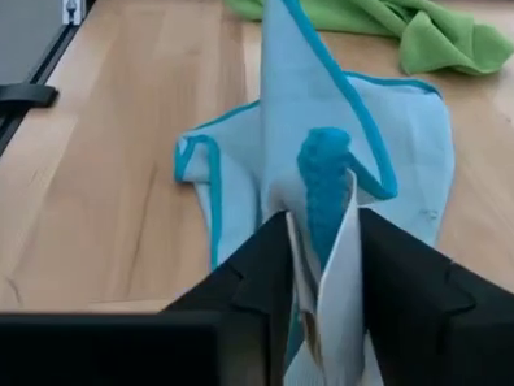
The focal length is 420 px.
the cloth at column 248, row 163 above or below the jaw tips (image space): Above.
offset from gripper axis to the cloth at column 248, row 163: 1.4 inches left / 2.4 inches down.
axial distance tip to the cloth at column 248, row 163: 7.6 inches.
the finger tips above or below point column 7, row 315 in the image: Above.
